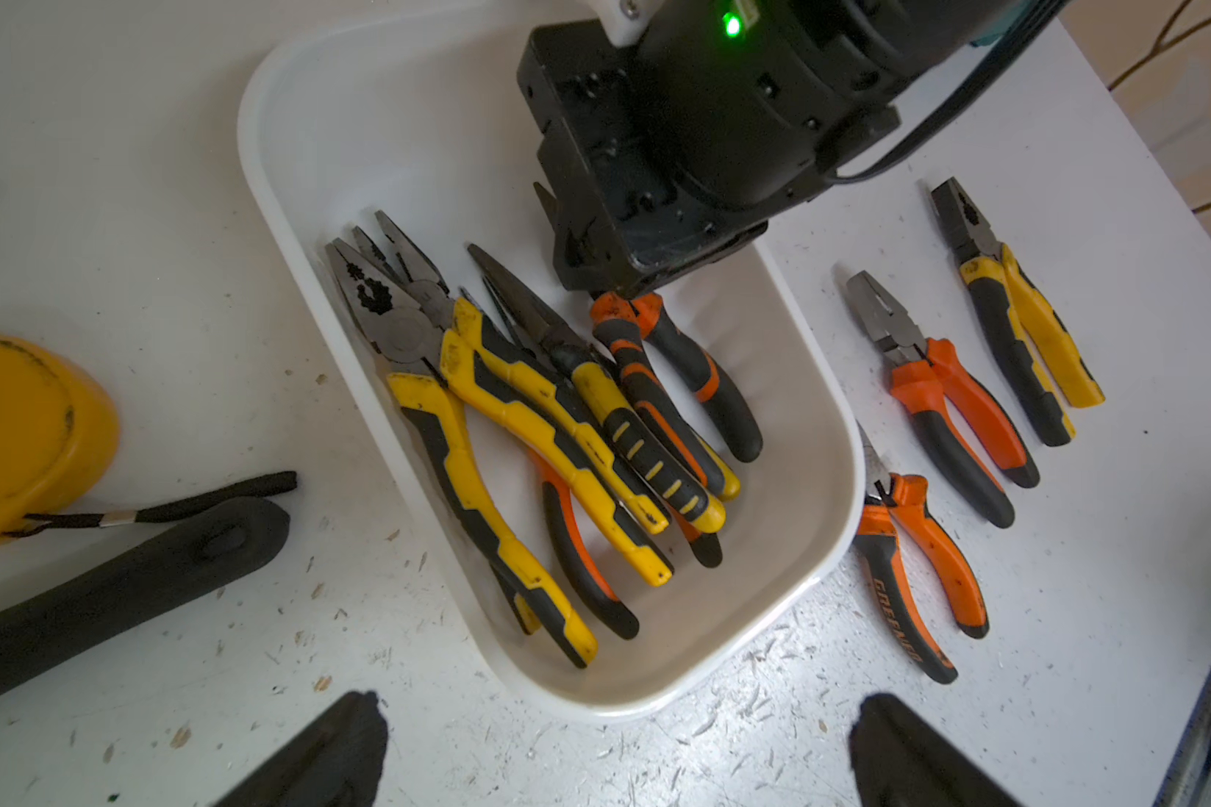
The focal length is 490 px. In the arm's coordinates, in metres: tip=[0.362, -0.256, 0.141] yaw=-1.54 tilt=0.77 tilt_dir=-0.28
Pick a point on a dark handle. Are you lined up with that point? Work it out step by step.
Dark handle: pixel (93, 587)
Spot straight below the gripper: (551, 647)
Gap right in the picture ≈ -0.150 m
Gap up in the picture ≈ 0.022 m
Picture right, in the arm's axes = (cos(yaw), sin(yaw)) = (cos(-1.54), sin(-1.54)) = (0.031, -1.000)
Picture up, in the arm's axes = (-sin(yaw), cos(yaw)) = (1.000, 0.031)
Move = gap right · picture right + gap up · picture up = -0.150 · (0.031, -1.000) + 0.022 · (1.000, 0.031) = (0.017, 0.151) m
New position = tip + move = (0.362, -0.256) + (0.017, 0.151) = (0.379, -0.105) m
Distance to move = √(0.017² + 0.151²) = 0.152 m
Lined up (within 0.02 m)? 0.152 ≥ 0.02, so no
